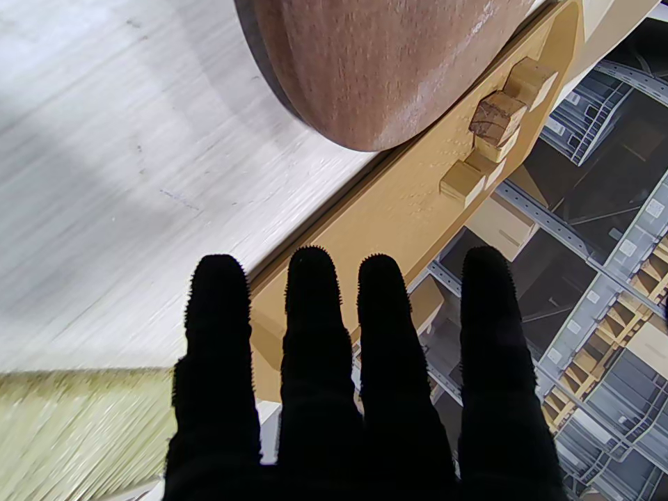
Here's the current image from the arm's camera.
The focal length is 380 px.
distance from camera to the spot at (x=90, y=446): 179 mm
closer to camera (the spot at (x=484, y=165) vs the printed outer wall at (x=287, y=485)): not in view
